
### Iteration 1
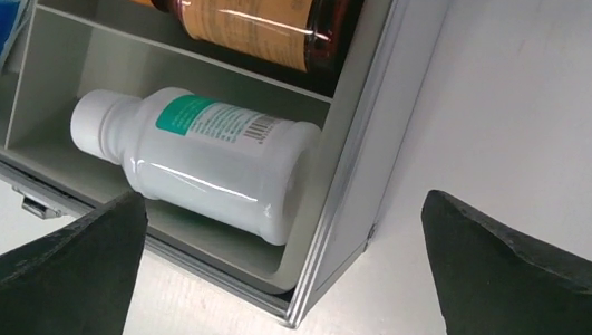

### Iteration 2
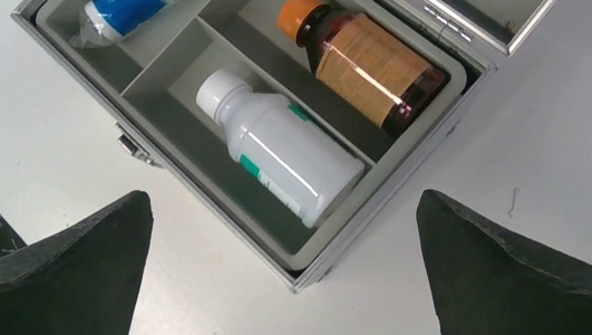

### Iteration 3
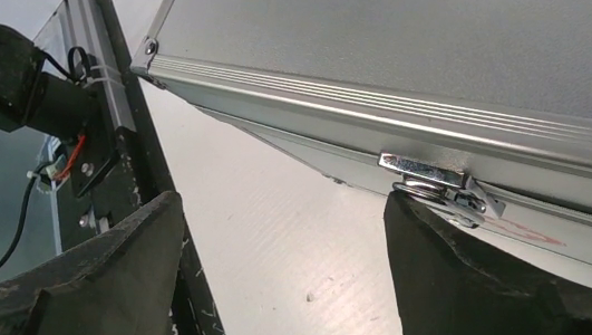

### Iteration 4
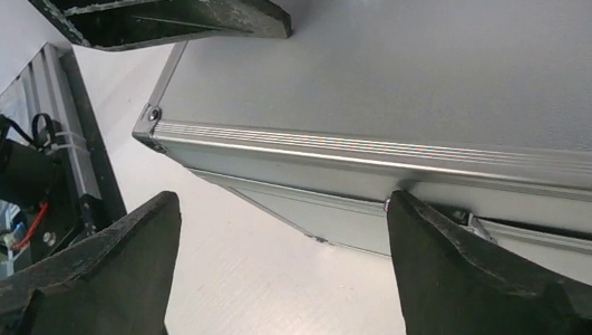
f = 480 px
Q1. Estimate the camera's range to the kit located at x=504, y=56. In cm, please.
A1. Close to 12.1 cm.

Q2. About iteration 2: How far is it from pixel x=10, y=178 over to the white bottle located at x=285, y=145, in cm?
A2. Somewhere around 28.5 cm.

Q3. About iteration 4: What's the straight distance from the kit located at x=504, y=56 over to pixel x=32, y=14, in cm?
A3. Just about 75.7 cm.

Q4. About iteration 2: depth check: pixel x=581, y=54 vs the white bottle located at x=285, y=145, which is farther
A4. Pixel x=581, y=54 is deeper.

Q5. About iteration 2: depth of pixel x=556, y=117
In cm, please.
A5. The depth is 35.5 cm.

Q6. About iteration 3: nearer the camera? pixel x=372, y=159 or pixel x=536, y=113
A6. That would be pixel x=536, y=113.

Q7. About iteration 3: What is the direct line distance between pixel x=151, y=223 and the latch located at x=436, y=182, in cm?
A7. Looks like 7.5 cm.

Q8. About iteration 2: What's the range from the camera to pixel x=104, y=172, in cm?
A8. Maybe 39.7 cm.

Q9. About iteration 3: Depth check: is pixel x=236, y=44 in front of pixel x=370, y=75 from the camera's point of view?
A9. no

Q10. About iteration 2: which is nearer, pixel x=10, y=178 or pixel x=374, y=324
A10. Pixel x=374, y=324 sits closer.

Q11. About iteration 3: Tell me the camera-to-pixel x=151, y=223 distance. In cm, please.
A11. About 11.3 cm from the camera.

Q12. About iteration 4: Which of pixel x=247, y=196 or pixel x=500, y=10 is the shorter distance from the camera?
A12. Pixel x=500, y=10 is nearer the lens.

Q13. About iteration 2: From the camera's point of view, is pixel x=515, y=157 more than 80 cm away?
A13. no

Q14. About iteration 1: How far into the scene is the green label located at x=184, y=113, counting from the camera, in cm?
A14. Around 17.7 cm.

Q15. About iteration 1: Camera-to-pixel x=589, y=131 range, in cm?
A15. Close to 23.2 cm.

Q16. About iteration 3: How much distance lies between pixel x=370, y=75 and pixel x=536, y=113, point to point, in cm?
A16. 4.1 cm

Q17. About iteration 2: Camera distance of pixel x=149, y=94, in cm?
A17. Around 30.5 cm.

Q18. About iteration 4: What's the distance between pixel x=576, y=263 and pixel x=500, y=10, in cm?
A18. About 7.5 cm apart.

